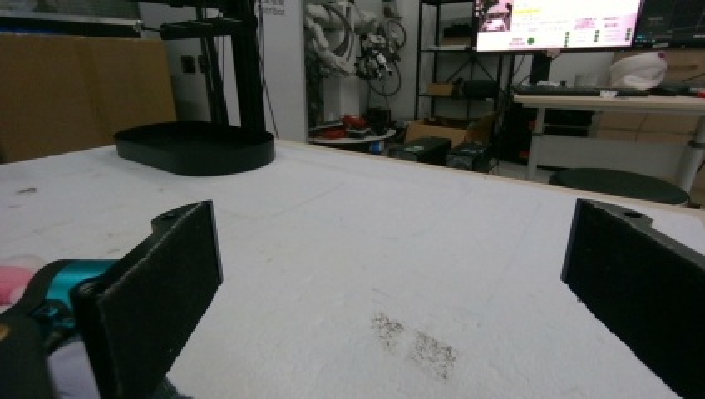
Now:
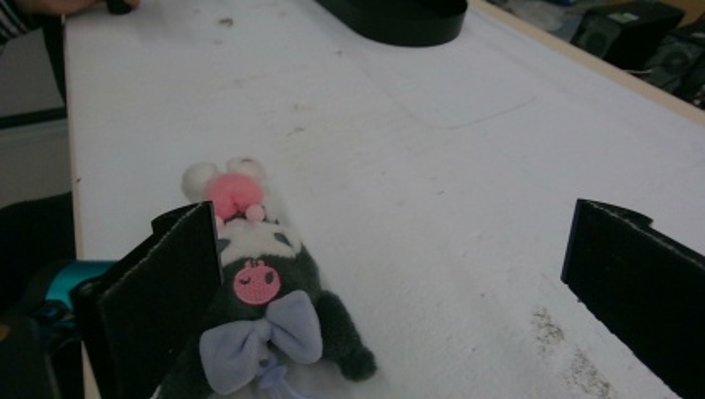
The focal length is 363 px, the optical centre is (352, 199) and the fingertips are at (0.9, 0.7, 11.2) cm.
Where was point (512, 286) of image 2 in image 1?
[349, 306]
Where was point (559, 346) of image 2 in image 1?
[401, 336]
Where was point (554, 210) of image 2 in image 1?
[373, 244]
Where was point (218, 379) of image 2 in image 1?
out of view
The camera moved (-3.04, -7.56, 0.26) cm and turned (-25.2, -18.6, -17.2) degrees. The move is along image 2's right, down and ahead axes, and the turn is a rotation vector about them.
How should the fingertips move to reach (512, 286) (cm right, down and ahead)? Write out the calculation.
In image 1: (349, 306)
Lens distortion: small
Corrected for the turn = (349, 306) rotated by (25.2, 18.6, 17.2) degrees = (461, 158)
Shift in y = 158 - 286 = -128 px
Pixels from centre = 158 - 199 = -41 px
Depth = (focal length × move down - pixels from centre × move ahead) / shift = (363 × (-7.56) - (-41) × 0.26) / (-128) = (-2744.28 - (-10.66)) / (-128) = -2733.62 / (-128) = 21.4 cm
Right of the camera = (x - centre x) × depth / focal length = (512 - 352) × 21.4 / 363 = 9.4 cm
Down from the camera = (y - centre y) × depth / focal length = (286 - 199) × 21.4 / 363 = 5.1 cm
From the fingertips = (right, down, depth) - fingertips = (9.4, 5.1, 21.4) - (0.9, 0.7, 11.2) = (8.5, 4.4, 10.2) cm
Would closing now pinch that exact spot? no
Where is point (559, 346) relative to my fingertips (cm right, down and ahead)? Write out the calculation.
In image 1: (401, 336)
Lens distortion: small
Corrected for the turn = (401, 336) rotated by (25.2, 18.6, 17.2) degrees = (501, 202)
Shift in y = 202 - 346 = -144 px
Pixels from centre = 202 - 199 = 3 px
Depth = (focal length × move down - pixels from centre × move ahead) / shift = (363 × (-7.56) - 3 × 0.26) / (-144) = (-2744.28 - 0.78) / (-144) = -2745.06 / (-144) = 19.1 cm
Right of the camera ≈ 11.1 cm
Down from the camera ≈ 7.8 cm
From the fingertips = (right, down, depth) - fingertips = (11.1, 7.8, 19.1) - (0.9, 0.7, 11.2) = (10.2, 7.1, 7.9) cm
Would closing now pinch that exact spot? no
